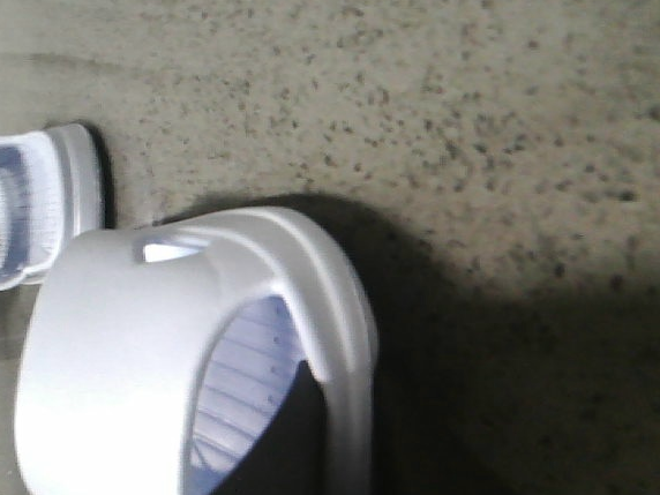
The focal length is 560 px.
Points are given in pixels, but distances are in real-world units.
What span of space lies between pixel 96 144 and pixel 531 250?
0.268 meters

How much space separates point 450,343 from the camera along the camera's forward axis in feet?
0.415

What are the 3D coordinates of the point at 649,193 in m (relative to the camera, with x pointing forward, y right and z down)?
(0.092, 0.052, -0.009)

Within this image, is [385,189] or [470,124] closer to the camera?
[470,124]

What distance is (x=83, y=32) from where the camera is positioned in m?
0.311

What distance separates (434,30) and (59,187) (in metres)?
0.222

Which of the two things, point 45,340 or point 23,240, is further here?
point 23,240

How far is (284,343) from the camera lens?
156 mm

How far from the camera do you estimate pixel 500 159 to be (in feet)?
0.371

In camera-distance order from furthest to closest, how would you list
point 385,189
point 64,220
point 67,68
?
point 67,68 > point 64,220 > point 385,189

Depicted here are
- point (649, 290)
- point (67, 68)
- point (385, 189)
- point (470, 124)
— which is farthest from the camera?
point (67, 68)

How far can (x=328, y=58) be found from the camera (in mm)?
153

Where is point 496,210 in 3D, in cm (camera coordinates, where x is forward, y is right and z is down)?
(11.5, 3.4, -0.8)

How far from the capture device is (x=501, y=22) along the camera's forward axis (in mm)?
110

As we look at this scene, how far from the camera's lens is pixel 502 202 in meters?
0.113

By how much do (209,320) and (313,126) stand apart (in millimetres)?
64

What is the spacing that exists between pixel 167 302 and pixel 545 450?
9.0 centimetres

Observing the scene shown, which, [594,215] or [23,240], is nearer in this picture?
[594,215]

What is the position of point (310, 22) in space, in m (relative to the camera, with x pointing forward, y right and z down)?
(0.157, -0.005, -0.062)

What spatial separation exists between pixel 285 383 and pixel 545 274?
8.0cm

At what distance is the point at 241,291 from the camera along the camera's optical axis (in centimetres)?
12.9

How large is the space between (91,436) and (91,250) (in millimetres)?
54

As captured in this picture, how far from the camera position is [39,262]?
0.296 metres
